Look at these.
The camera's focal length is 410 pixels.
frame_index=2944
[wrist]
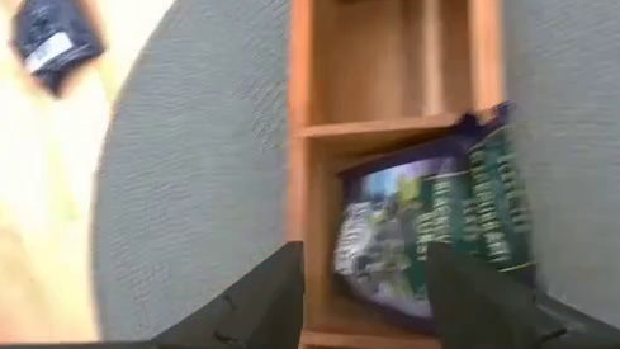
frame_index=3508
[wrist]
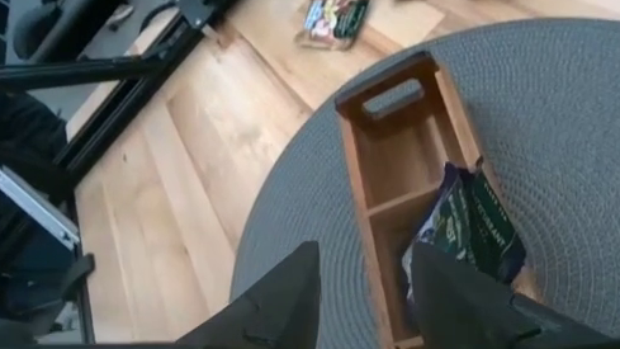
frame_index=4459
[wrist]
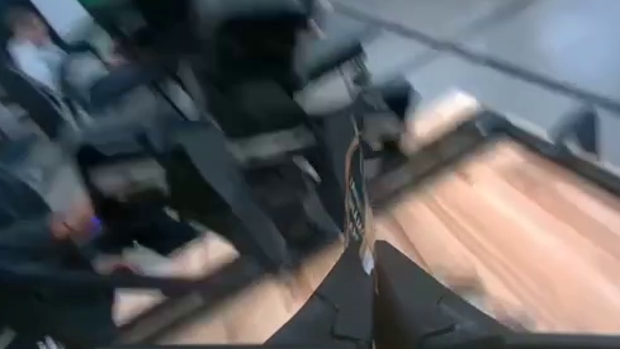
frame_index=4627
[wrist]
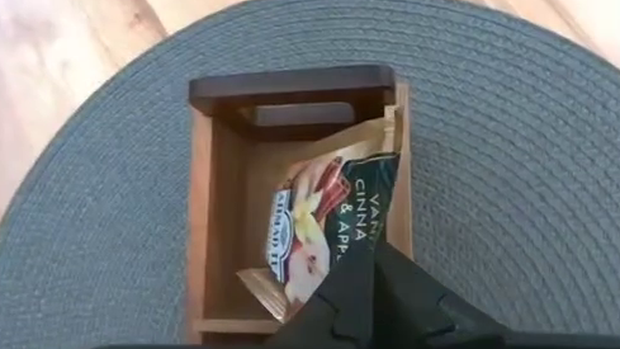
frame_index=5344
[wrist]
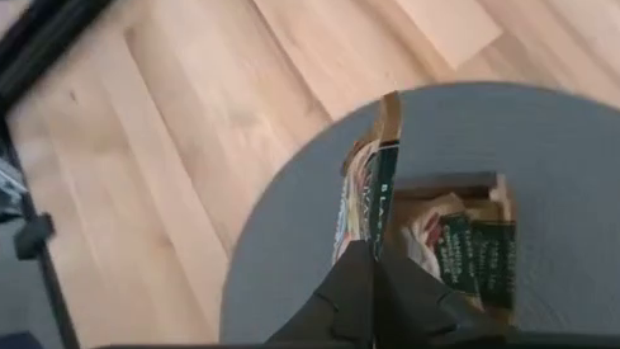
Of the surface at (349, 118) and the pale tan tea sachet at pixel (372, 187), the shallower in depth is the pale tan tea sachet at pixel (372, 187).
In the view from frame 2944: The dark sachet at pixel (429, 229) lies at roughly 13.6 cm from the camera.
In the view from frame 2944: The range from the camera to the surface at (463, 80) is 17.8 cm.
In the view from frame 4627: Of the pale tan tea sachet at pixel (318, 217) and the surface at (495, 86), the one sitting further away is the surface at (495, 86).
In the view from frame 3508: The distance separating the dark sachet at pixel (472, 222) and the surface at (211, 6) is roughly 47.6 cm.
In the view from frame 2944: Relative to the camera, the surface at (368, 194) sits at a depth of 16.4 cm.
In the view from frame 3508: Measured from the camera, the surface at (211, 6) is 54.8 cm away.
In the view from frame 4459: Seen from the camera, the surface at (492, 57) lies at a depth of 259.8 cm.
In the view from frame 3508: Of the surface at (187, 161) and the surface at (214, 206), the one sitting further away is the surface at (187, 161).
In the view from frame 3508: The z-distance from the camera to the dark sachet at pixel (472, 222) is 19.2 cm.
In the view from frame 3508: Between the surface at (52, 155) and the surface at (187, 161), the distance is 31.8 cm.
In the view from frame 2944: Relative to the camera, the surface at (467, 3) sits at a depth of 18.3 cm.
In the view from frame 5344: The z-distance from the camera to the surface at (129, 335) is 38.2 cm.
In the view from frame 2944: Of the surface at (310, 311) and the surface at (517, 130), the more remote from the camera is the surface at (517, 130).
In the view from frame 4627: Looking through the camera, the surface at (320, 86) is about 13.0 cm away.
